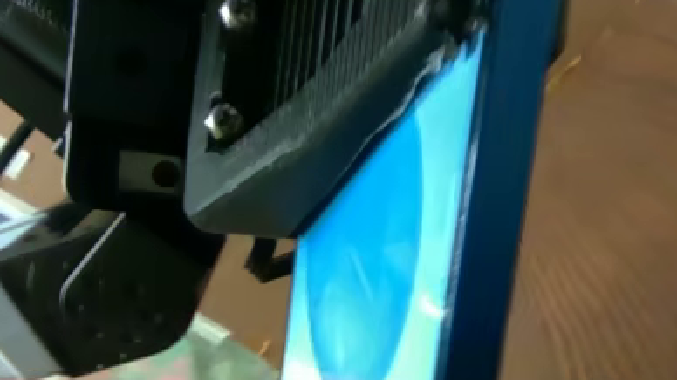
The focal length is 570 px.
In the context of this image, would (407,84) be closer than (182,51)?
Yes

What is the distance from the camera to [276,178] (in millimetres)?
97

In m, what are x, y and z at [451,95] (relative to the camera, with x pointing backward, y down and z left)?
(-0.062, -0.010, -0.012)

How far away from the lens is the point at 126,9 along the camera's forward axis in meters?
0.13

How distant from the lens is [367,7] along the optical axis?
7.4cm

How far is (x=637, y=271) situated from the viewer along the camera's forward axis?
0.40m

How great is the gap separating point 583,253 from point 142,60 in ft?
1.41

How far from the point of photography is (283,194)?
0.10 meters

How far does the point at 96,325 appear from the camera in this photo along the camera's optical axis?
219 mm

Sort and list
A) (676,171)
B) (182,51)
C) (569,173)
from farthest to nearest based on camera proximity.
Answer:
(569,173), (676,171), (182,51)

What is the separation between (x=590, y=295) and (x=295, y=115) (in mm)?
406

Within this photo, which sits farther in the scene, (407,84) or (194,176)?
(194,176)

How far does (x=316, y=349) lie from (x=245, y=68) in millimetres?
54

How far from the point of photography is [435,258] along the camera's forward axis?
61 mm

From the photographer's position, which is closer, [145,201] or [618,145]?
[145,201]

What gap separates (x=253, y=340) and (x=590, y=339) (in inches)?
25.55

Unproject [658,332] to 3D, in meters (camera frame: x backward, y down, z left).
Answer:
(-0.347, 0.095, -0.214)

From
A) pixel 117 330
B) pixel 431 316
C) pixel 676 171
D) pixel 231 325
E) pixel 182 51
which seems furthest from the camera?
pixel 231 325

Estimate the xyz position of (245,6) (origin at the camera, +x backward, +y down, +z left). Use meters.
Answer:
(-0.111, -0.034, 0.017)

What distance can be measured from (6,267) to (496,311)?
207 millimetres

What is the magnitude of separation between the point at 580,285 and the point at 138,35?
412mm

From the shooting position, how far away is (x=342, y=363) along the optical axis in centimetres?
8.8

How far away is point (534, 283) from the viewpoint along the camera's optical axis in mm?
500
